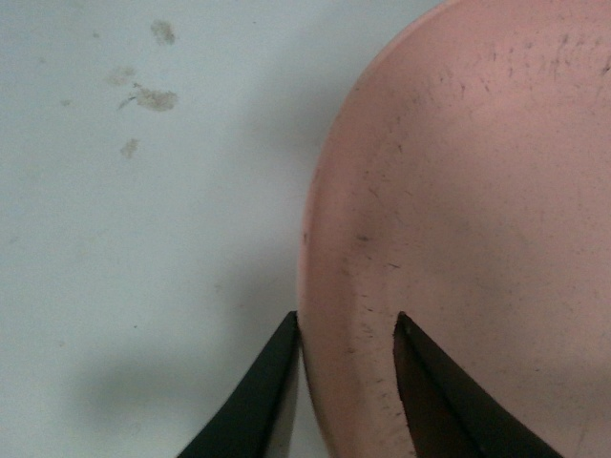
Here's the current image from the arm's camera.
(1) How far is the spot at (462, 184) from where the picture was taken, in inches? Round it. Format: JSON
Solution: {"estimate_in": 5}
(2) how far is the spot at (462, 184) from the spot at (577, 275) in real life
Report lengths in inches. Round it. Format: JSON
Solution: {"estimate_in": 2}
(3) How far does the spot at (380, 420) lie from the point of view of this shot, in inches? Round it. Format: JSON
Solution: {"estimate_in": 4}
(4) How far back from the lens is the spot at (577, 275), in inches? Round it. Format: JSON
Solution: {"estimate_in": 5}
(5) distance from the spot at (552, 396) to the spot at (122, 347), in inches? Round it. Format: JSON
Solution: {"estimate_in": 5}
